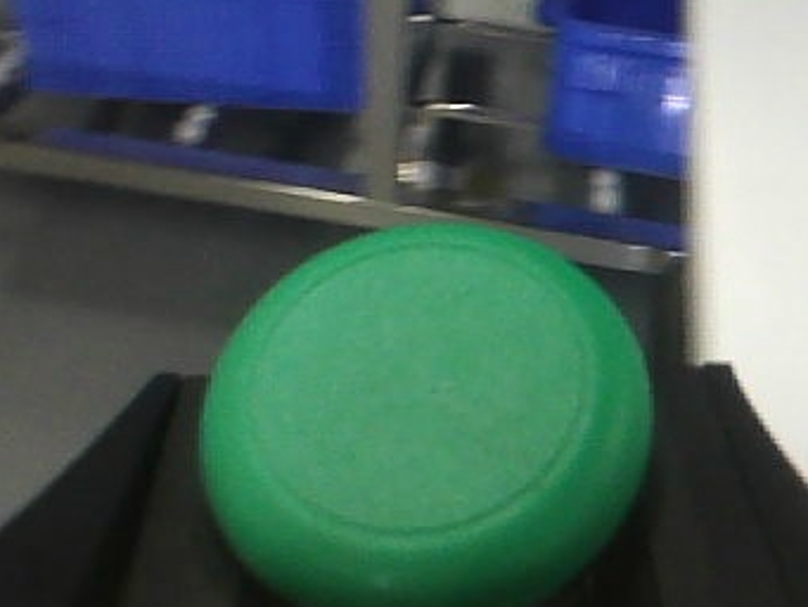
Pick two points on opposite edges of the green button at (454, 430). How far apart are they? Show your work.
Real size ≈ 3.6 cm
Opposite edges: (202, 430), (650, 430)
Size in the image = 650 - 202 = 448 px
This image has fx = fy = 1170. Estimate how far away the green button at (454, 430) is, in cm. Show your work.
Distance from the camera = focal length × real size / size in the image = 1170 × 3.6 / 448 = 9.4 cm
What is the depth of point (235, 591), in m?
0.088
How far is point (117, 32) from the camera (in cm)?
123.7
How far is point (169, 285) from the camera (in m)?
1.419
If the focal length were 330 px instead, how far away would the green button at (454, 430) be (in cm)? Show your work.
Distance from the camera = focal length × real size / size in the image = 330 × 3.6 / 448 = 2.7 cm
